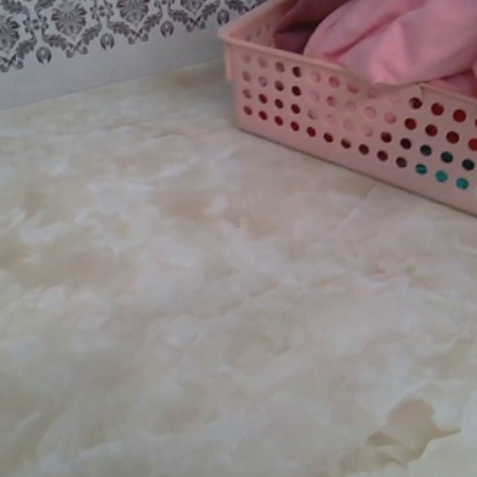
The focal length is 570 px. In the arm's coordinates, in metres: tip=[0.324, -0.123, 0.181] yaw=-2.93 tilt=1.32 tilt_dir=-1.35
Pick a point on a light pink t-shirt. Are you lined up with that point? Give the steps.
Light pink t-shirt: at (422, 19)
Going straight down, the gripper lands: below the picture
Gap right in the picture ≈ 0.113 m
Gap up in the picture ≈ 0.292 m
Picture right, in the arm's axes = (cos(yaw), sin(yaw)) = (cos(-2.93), sin(-2.93)) = (-0.978, -0.210)
Picture up, in the arm's axes = (-sin(yaw), cos(yaw)) = (0.210, -0.978)
Move = gap right · picture right + gap up · picture up = 0.113 · (-0.978, -0.210) + 0.292 · (0.210, -0.978) = (-0.049, -0.309) m
Target = tip + move = (0.324, -0.123) + (-0.049, -0.309) = (0.275, -0.432) m
Distance to move = √((-0.049)² + (-0.309)²) = 0.313 m
Lined up (within 0.02 m)? 0.313 ≥ 0.02, so no
